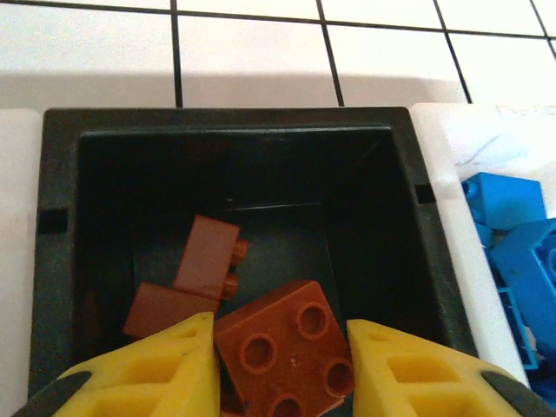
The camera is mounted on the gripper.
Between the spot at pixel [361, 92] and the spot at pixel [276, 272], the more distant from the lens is the spot at pixel [361, 92].
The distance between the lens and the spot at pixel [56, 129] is ten centimetres.
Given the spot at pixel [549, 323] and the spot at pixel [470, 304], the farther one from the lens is the spot at pixel [549, 323].
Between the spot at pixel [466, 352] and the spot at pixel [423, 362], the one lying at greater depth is the spot at pixel [466, 352].
